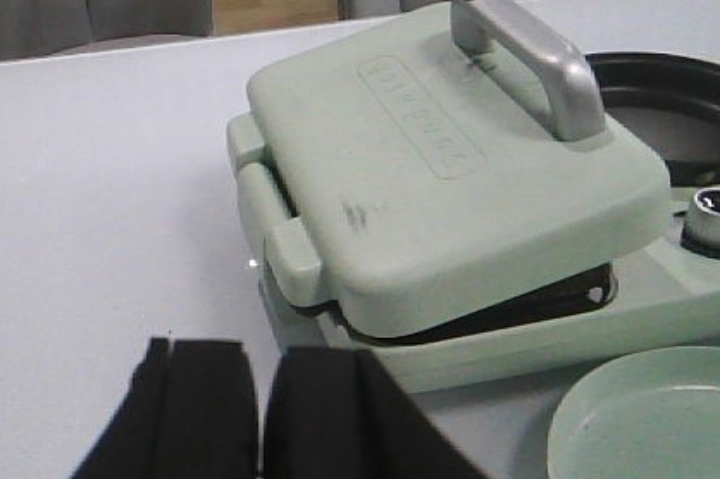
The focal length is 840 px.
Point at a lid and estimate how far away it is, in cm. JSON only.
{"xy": [412, 192], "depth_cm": 41.8}
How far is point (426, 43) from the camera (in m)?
0.532
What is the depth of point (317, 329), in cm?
47.8
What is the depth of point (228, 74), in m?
0.821
